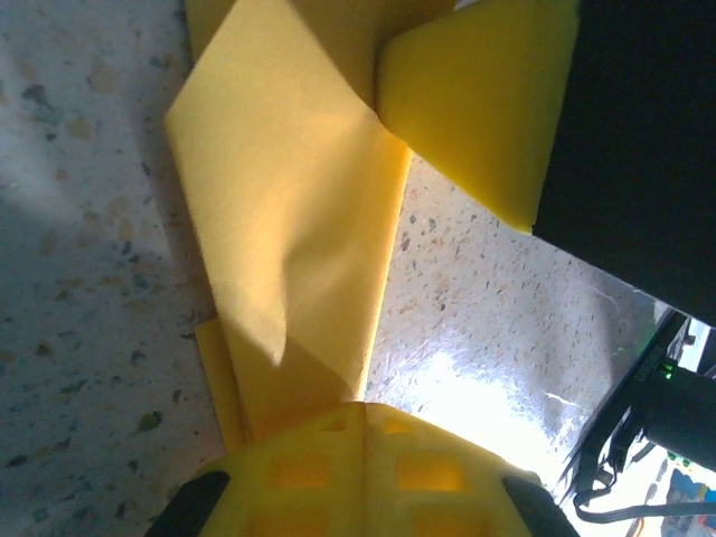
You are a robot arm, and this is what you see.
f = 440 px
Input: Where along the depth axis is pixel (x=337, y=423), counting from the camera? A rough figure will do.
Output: 0.08 meters.
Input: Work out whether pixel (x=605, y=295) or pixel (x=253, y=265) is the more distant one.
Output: Pixel (x=605, y=295).
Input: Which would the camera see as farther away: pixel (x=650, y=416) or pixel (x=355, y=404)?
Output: Pixel (x=650, y=416).
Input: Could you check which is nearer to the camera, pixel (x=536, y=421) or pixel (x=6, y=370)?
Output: Pixel (x=6, y=370).
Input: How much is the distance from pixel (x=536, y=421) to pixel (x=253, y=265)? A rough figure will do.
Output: 0.18 meters.
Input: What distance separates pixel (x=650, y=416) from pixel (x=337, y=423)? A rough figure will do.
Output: 0.33 meters.
